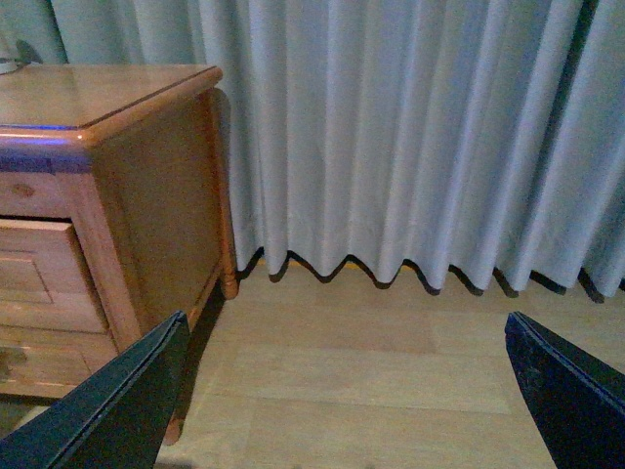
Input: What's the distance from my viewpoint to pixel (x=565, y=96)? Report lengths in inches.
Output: 27.6 in.
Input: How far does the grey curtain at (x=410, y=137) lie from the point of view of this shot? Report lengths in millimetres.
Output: 769 mm.
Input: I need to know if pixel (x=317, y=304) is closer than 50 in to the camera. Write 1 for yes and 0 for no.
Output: 1
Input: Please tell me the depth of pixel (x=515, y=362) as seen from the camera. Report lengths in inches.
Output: 3.8 in.
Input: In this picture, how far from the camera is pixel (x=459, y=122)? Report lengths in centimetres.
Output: 75.4 cm.
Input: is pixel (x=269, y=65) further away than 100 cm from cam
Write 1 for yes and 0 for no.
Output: 0
